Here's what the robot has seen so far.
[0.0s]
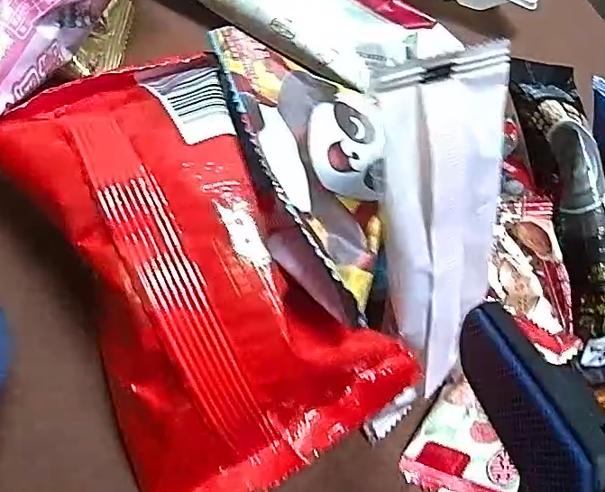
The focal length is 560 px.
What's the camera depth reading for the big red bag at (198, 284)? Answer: Relative to the camera, the big red bag at (198, 284) sits at a depth of 12.3 centimetres.
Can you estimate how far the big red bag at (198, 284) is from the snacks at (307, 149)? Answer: The snacks at (307, 149) and the big red bag at (198, 284) are 4.7 centimetres apart.
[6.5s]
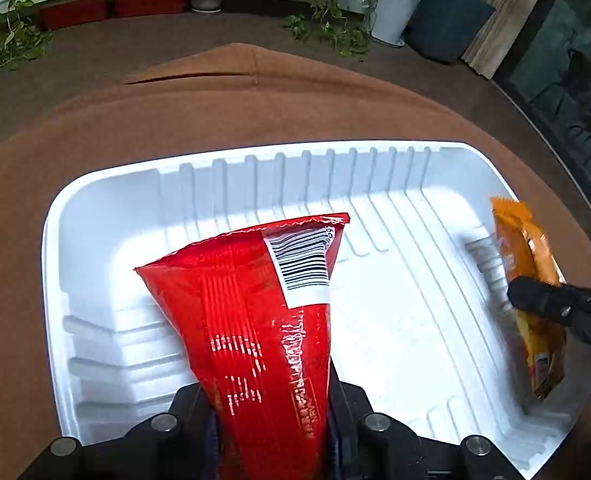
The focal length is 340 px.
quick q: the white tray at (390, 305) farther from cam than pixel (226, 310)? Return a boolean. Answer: True
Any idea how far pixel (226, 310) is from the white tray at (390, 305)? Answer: Going straight from pixel (226, 310) to the white tray at (390, 305) covers 12.3 centimetres.
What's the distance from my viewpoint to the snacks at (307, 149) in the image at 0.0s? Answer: The distance between the lens and the snacks at (307, 149) in the image at 0.0s is 14.4 centimetres.
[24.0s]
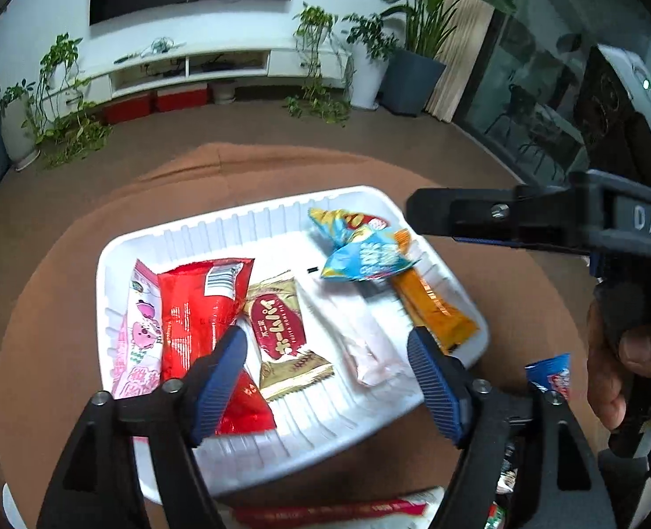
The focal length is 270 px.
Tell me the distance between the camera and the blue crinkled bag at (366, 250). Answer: From where the picture was taken, the blue crinkled bag at (366, 250) is about 21.5 centimetres away.
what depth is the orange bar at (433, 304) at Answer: The orange bar at (433, 304) lies at roughly 21.7 centimetres from the camera.
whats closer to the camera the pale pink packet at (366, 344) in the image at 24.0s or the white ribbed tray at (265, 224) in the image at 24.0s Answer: Weighing the pale pink packet at (366, 344) in the image at 24.0s against the white ribbed tray at (265, 224) in the image at 24.0s for camera distance, the nearer is the pale pink packet.
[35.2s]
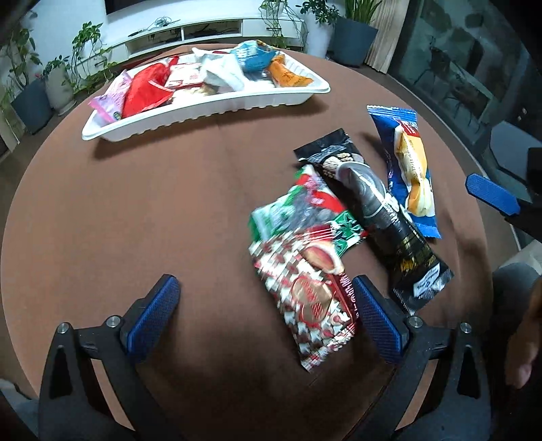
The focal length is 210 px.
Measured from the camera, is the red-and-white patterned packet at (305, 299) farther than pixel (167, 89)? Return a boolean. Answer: False
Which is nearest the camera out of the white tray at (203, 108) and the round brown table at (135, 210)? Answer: Comparing how far the white tray at (203, 108) and the round brown table at (135, 210) are from the camera, the nearer is the round brown table.
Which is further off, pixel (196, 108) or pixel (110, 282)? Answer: Checking pixel (196, 108) against pixel (110, 282), the farther from the camera turns out to be pixel (196, 108).
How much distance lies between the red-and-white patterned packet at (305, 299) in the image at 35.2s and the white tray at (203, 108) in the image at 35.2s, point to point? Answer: From the red-and-white patterned packet at (305, 299) in the image at 35.2s to the white tray at (203, 108) in the image at 35.2s it is 18.0 centimetres.
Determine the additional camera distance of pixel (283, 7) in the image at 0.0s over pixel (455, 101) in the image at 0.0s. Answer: The camera's distance to pixel (283, 7) in the image at 0.0s is greater than its distance to pixel (455, 101) in the image at 0.0s by 8.1 centimetres.
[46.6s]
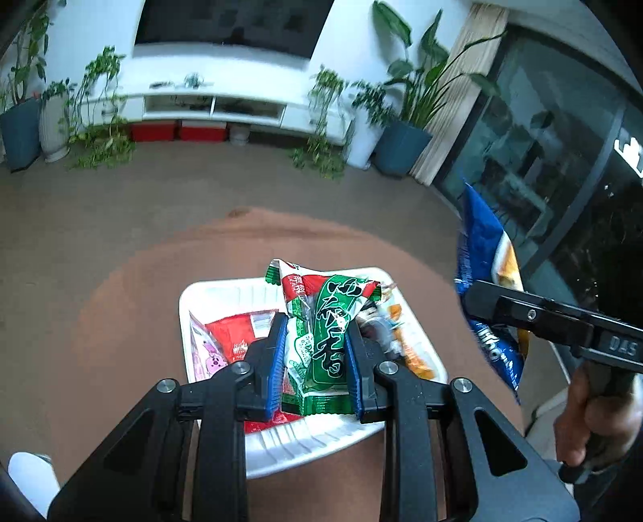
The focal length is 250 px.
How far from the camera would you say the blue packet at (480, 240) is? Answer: The blue packet at (480, 240) lies at roughly 12.0 centimetres from the camera.
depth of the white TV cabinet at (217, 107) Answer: The camera sees the white TV cabinet at (217, 107) at a depth of 136.1 centimetres.
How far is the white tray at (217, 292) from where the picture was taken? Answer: The white tray at (217, 292) lies at roughly 23.8 centimetres from the camera.
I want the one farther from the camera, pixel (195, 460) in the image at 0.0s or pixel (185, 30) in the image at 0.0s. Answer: Given pixel (195, 460) in the image at 0.0s and pixel (185, 30) in the image at 0.0s, the farther one from the lens is pixel (185, 30) in the image at 0.0s.
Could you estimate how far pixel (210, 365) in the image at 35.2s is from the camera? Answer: From the lens, pixel (210, 365) in the image at 35.2s is about 9.7 centimetres away.
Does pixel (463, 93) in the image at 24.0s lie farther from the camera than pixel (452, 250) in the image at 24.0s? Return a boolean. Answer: True
